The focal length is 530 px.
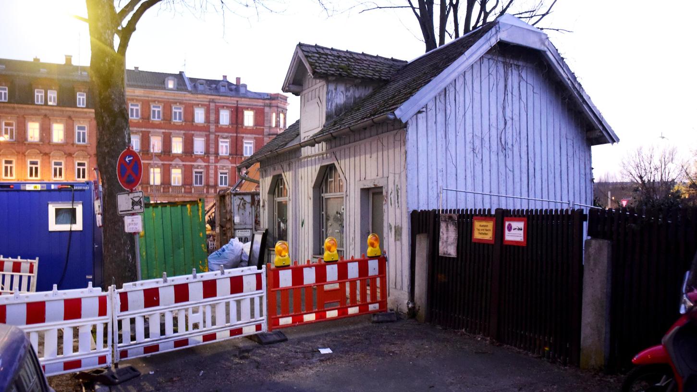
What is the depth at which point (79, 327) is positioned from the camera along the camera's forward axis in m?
6.12

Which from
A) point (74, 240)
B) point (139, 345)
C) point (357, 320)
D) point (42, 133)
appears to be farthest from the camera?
point (42, 133)

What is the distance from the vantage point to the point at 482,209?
7.84 metres

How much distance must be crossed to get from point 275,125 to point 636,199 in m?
44.0

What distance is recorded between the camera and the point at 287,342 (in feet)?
25.2

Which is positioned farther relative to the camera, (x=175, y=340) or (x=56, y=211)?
(x=56, y=211)

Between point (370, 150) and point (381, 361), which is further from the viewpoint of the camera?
point (370, 150)

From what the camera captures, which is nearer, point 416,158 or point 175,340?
point 175,340

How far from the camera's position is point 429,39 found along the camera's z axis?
71.3 feet

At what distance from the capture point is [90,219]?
10.8m

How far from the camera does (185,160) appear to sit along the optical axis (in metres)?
53.8

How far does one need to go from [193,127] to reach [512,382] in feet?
171

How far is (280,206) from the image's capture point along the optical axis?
1568cm

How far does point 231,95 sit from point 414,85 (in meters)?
48.7

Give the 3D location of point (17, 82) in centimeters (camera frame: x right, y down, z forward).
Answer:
(-3161, -1080, 5059)

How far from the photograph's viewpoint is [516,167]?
34.7 feet

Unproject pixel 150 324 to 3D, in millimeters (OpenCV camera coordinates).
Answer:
(-2498, 1616, 6688)

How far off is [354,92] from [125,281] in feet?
22.4

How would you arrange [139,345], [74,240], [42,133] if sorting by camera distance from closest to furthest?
1. [139,345]
2. [74,240]
3. [42,133]

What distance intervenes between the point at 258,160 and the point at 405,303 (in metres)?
8.37

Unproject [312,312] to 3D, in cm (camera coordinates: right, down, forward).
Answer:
(-56, 183, 838)

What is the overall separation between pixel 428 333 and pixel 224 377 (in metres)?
3.26

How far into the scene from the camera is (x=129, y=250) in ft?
26.5
